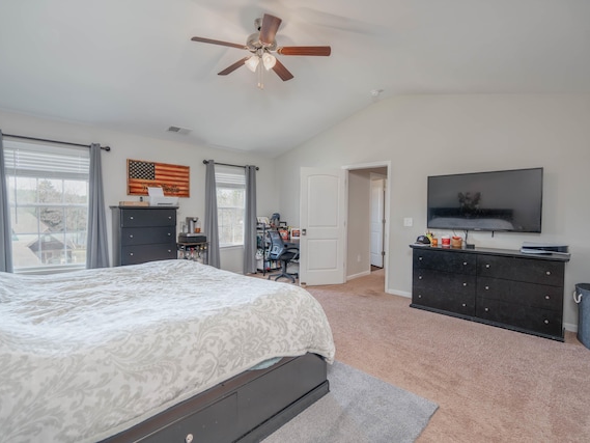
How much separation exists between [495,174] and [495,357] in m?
2.08

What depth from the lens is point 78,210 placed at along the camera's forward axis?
414 cm

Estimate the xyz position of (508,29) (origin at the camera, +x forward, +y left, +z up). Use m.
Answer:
(2.25, -1.69, 1.52)

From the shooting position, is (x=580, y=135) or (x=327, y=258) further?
(x=327, y=258)

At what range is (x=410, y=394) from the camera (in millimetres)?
2047

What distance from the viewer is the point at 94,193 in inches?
161

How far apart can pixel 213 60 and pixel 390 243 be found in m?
3.48

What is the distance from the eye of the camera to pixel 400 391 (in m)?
2.08

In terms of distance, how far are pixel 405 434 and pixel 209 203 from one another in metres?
4.51

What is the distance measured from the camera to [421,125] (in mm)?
4184

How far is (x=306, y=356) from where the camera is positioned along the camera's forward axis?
1.91m

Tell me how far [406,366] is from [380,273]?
12.2 feet

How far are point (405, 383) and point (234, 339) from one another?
149cm

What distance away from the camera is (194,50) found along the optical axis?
2.98m

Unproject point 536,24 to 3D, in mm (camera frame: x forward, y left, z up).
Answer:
(2126, -1812, 1476)

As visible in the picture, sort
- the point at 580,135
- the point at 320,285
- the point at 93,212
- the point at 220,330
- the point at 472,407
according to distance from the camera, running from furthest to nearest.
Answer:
the point at 320,285, the point at 93,212, the point at 580,135, the point at 472,407, the point at 220,330

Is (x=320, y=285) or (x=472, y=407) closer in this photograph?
(x=472, y=407)

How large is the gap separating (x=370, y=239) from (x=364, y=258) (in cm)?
54

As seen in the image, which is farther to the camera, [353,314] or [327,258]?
[327,258]

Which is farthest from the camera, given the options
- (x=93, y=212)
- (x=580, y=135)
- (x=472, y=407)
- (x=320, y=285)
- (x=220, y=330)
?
(x=320, y=285)

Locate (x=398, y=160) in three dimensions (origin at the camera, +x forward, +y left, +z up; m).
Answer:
(4.44, -1.61, 0.95)

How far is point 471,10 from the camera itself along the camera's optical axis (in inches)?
84.0

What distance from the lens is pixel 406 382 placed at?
7.25 ft
